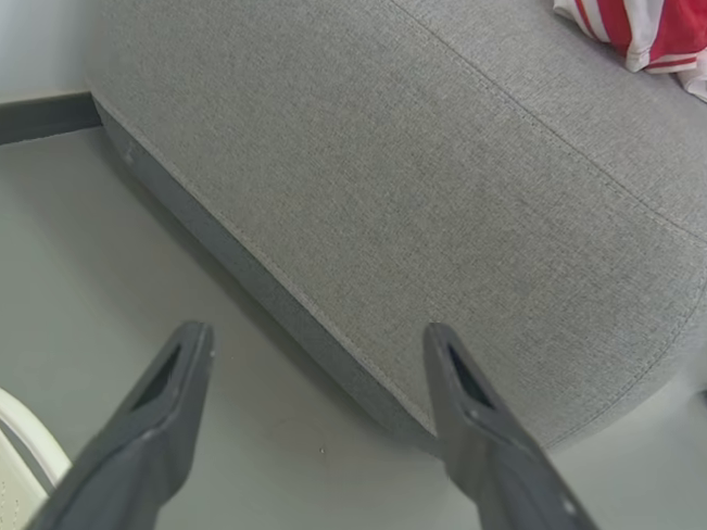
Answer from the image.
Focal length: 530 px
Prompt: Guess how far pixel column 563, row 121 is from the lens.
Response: About 0.330 m

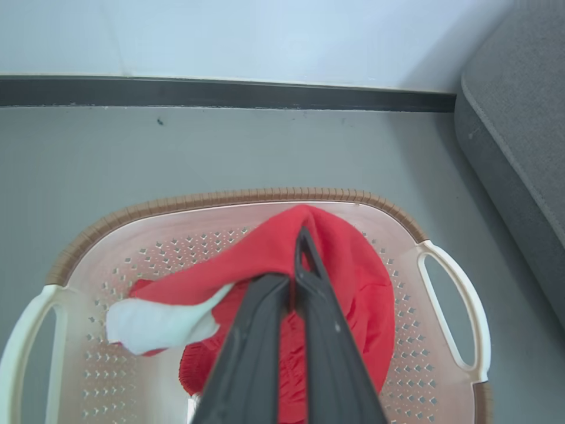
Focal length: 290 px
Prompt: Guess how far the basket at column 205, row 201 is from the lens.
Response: About 0.231 m

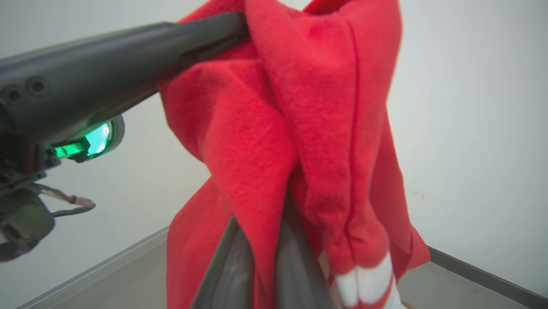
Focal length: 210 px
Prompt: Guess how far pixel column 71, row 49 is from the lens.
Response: About 0.064 m

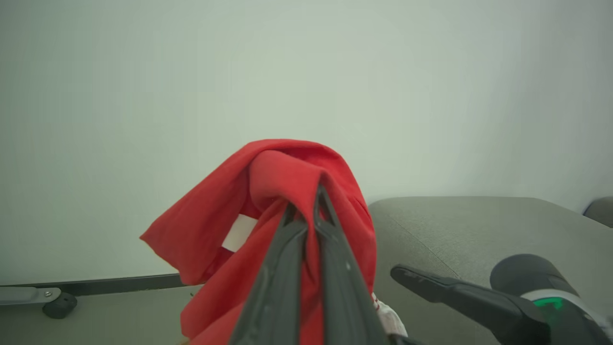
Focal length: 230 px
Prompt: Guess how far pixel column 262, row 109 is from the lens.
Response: About 0.574 m

